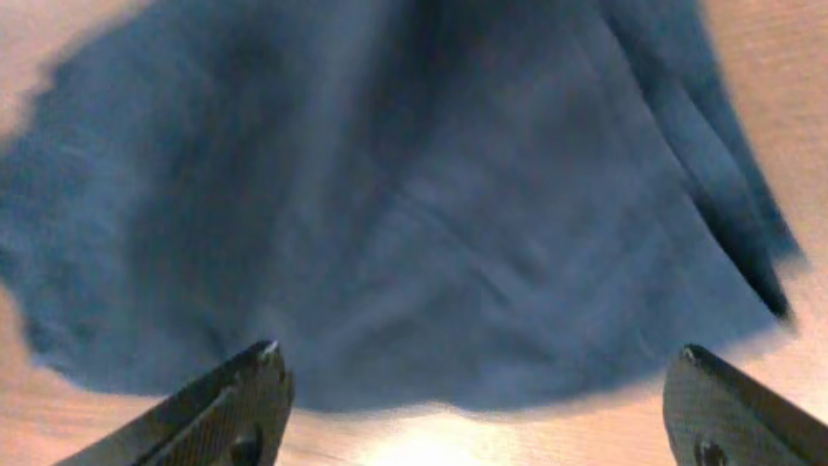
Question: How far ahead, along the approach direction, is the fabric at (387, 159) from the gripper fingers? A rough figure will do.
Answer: 7 inches

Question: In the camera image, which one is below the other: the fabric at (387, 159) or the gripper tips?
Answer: the gripper tips

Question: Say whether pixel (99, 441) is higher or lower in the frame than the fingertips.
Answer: lower

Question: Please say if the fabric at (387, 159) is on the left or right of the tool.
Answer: left

